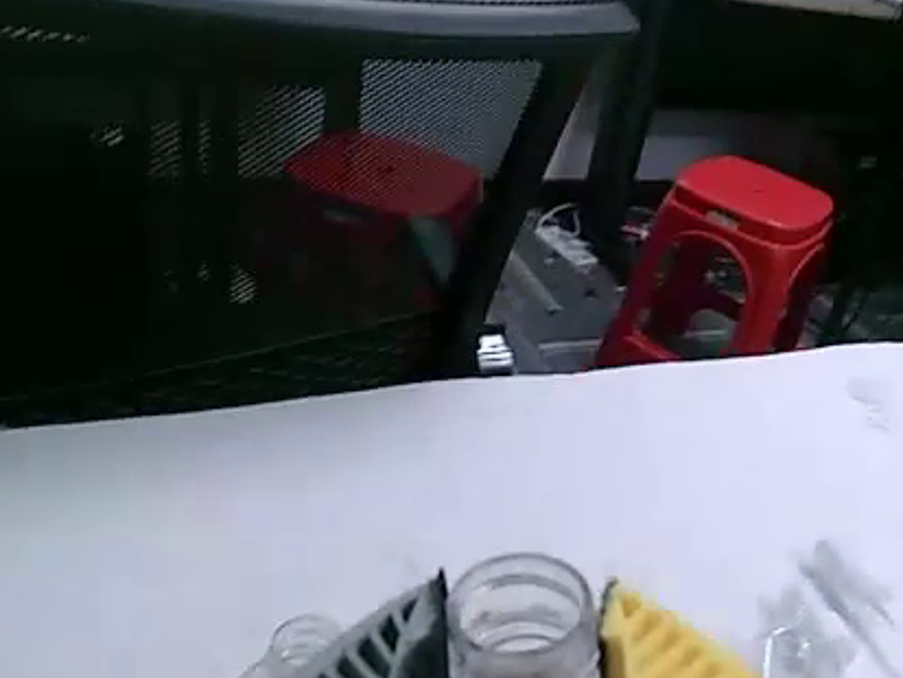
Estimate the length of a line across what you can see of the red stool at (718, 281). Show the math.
Actual size ≈ 33.2 cm
Opposite edges: (642, 250), (804, 317)
Apparent size = √((804 - 642)² + (317 - 250)²) = 175 px
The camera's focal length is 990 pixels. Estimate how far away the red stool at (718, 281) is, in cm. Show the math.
Distance = focal length × actual size / apparent size = 990 × 33.2 / 175 = 187.8 cm
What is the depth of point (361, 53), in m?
0.47
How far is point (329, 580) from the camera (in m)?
0.39
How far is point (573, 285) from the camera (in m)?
2.25
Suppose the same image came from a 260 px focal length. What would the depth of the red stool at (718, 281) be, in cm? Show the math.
Distance = focal length × actual size / apparent size = 260 × 33.2 / 175 = 49.3 cm
